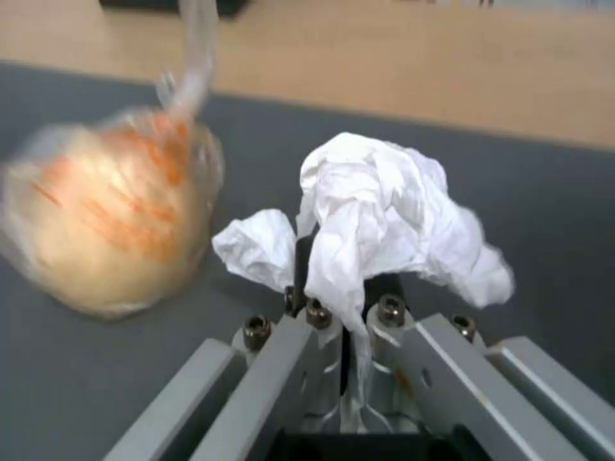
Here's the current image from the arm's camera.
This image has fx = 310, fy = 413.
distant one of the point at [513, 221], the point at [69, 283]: the point at [513, 221]
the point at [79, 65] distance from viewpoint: 314mm
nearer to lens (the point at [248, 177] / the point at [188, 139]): the point at [188, 139]
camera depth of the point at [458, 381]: 67mm
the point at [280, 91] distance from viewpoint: 276mm
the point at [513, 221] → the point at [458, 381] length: 143mm
